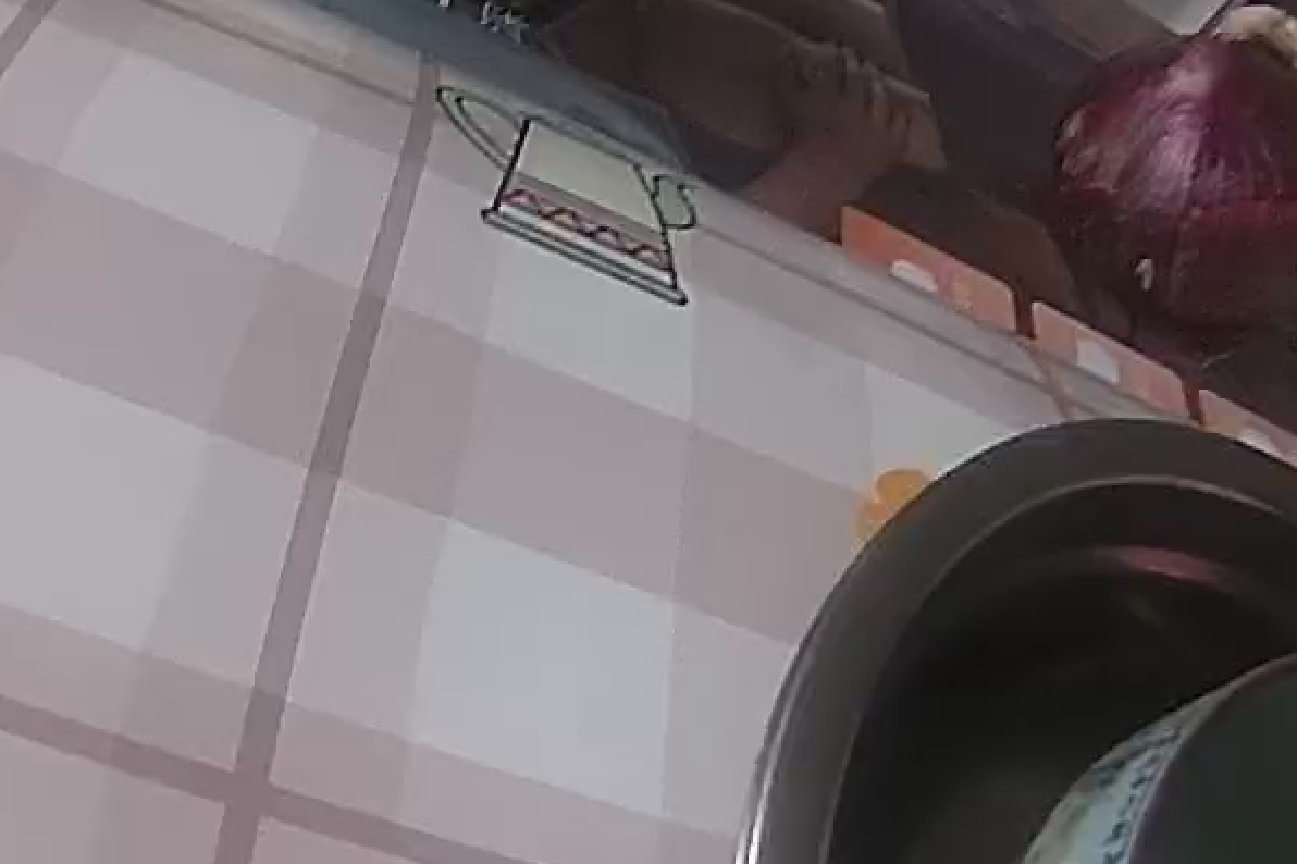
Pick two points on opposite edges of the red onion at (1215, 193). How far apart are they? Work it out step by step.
Real size ~ 8.8 cm
Opposite edges: (1163, 45), (1262, 326)
Size in pixels = sqrt((1262 - 1163)**2 + (326 - 45)**2) = 298 px
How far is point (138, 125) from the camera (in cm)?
23.8
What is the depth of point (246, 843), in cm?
18.6
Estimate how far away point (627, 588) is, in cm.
24.1
